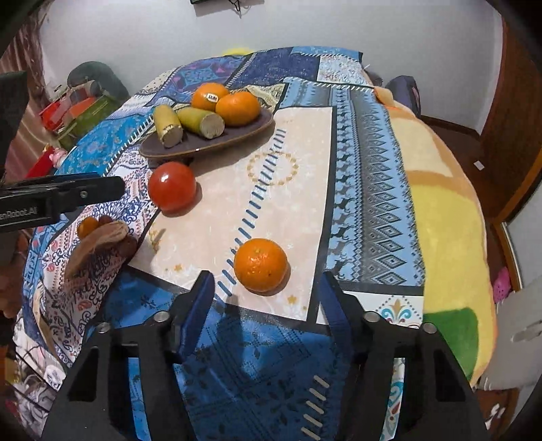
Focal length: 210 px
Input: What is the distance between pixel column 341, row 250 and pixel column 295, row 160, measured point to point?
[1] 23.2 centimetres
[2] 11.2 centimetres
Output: 2
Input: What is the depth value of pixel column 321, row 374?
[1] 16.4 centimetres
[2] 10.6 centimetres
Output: 2
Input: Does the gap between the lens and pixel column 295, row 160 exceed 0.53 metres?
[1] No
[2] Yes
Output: 1
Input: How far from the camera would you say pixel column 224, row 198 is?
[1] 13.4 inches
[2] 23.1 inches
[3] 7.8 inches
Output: 3
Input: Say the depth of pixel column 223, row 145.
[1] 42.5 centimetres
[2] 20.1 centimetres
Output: 2
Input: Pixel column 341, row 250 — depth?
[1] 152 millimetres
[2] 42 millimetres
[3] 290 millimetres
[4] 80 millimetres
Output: 1
